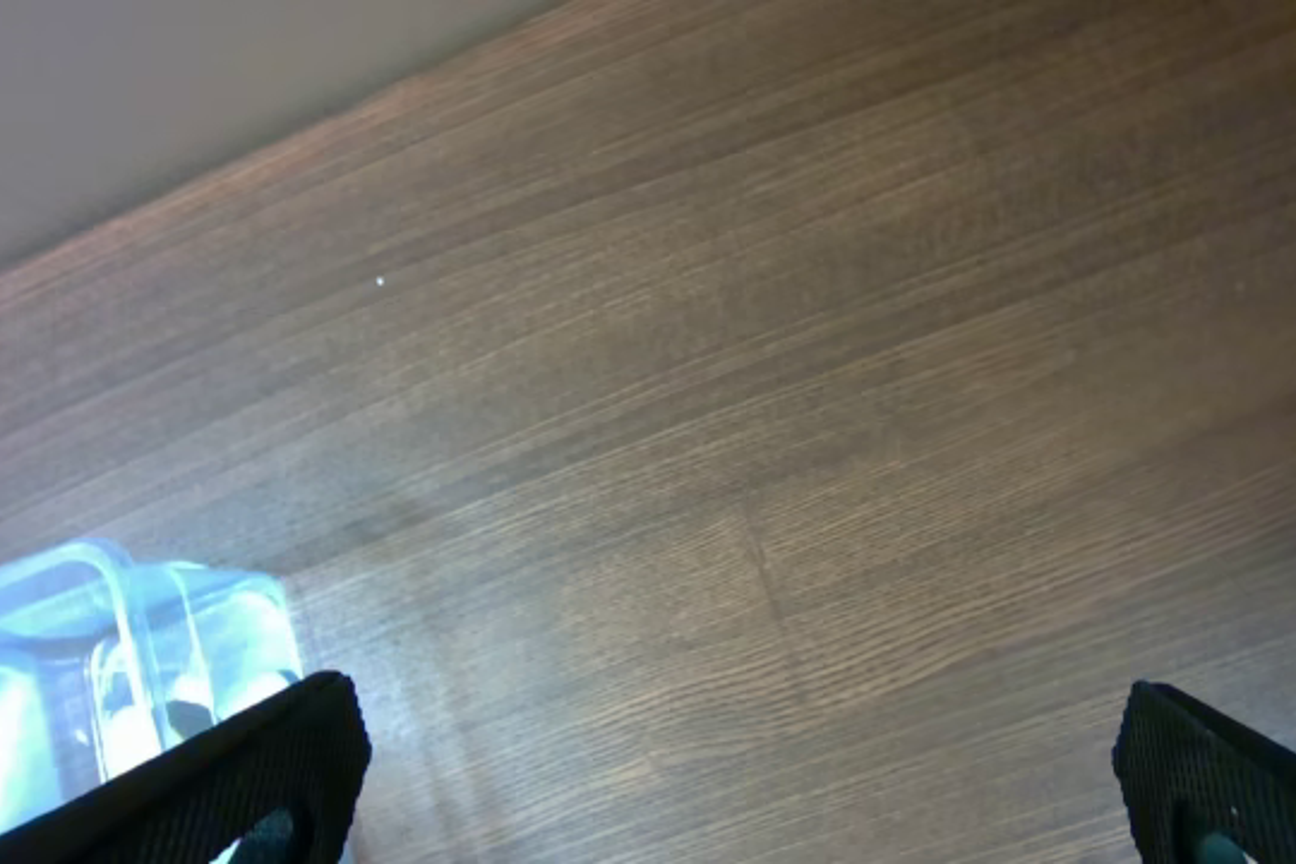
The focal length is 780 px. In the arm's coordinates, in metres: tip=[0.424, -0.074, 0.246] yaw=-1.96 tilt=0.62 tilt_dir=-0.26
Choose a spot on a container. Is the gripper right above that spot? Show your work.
Container: at (147, 622)
Where the gripper would land: (797, 616)
Gap right in the picture ~ -0.260 m
Gap up in the picture ~ -0.003 m
Picture right, in the arm's axes = (cos(yaw), sin(yaw)) = (cos(-1.96), sin(-1.96)) = (-0.379, -0.925)
Picture up, in the arm's axes = (-sin(yaw), cos(yaw)) = (0.925, -0.379)
Move = gap right * picture right + gap up * picture up = -0.260 * (-0.379, -0.925) + (-0.003) * (0.925, -0.379) = (0.096, 0.242) m
Target = tip + move = (0.424, -0.074) + (0.096, 0.242) = (0.520, 0.168) m
Distance to move = sqrt(0.096**2 + 0.242**2) = 0.260 m
Lined up (within 0.02 m)? 0.260 >= 0.02, so no
